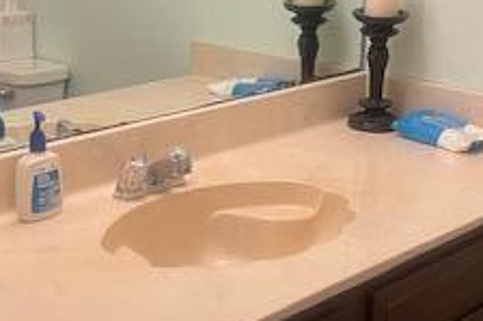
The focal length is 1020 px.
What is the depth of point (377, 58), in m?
2.304
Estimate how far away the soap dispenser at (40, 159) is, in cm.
172.4
